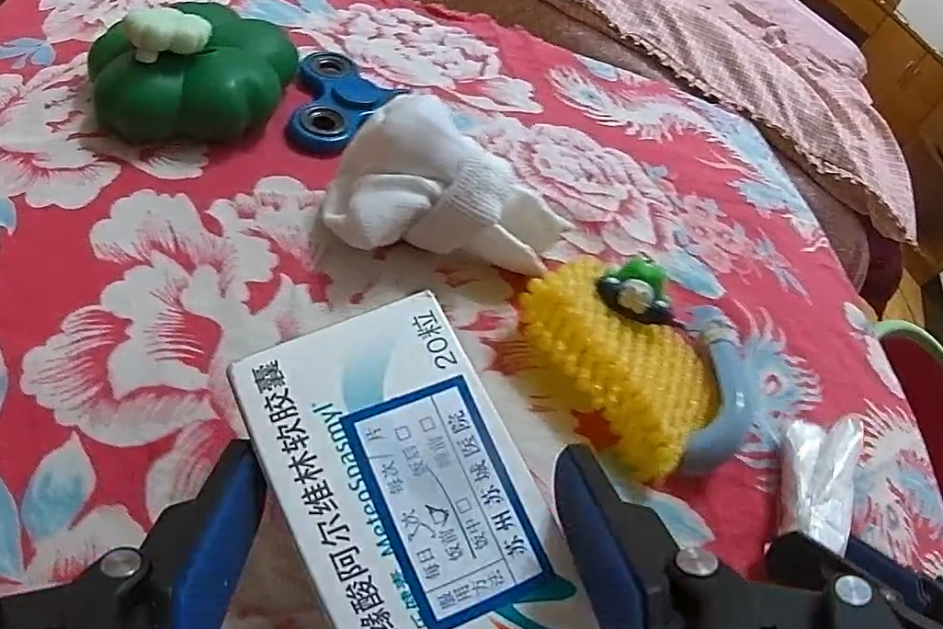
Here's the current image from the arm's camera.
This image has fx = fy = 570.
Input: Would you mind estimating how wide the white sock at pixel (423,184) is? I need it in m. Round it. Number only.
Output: 0.04
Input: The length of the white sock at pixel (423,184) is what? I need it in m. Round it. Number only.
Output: 0.07
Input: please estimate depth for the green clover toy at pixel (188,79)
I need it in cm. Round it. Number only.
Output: 19
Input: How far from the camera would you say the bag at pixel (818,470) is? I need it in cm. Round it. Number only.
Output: 16
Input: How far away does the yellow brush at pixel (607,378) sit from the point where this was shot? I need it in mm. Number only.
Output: 172
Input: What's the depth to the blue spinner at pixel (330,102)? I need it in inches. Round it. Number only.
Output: 9
